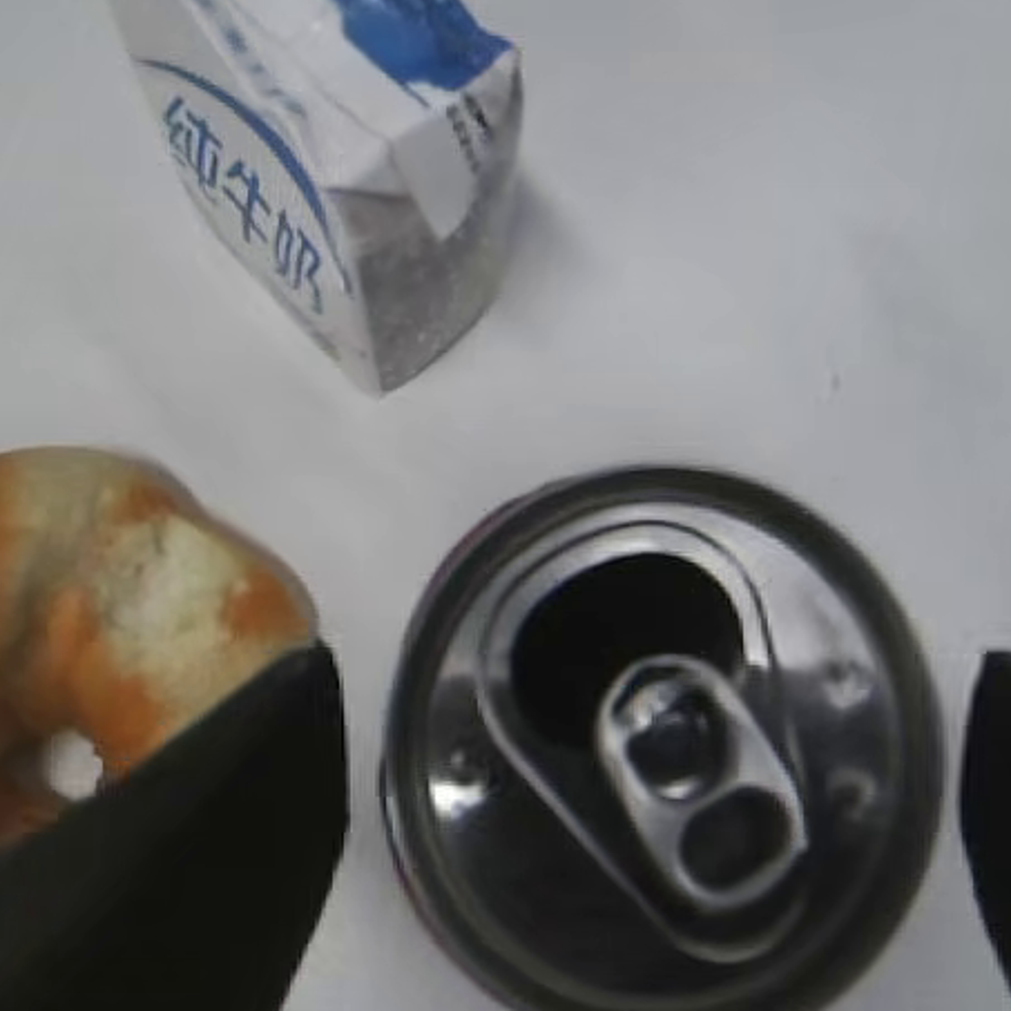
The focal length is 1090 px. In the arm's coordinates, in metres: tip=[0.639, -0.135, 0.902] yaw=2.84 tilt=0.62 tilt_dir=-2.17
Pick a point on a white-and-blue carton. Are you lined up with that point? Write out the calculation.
White-and-blue carton: at (329, 152)
Spot straight below the gripper: (522, 716)
Error right in the picture ≈ -0.044 m
Error up in the picture ≈ 0.089 m
Picture right, in the arm's axes = (cos(yaw), sin(yaw)) = (cos(2.84), sin(2.84)) = (-0.955, 0.297)
Picture up, in the arm's axes = (-sin(yaw), cos(yaw)) = (-0.297, -0.955)
Move = error right × picture right + error up × picture up = -0.044 × (-0.955, 0.297) + 0.089 × (-0.297, -0.955) = (0.016, -0.098) m
Goal = tip + move = (0.639, -0.135) + (0.016, -0.098) = (0.655, -0.233) m
Length of the move = √(0.016² + (-0.098)²) = 0.099 m
Lined up (within 0.02 m)? 0.099 ≥ 0.02, so no
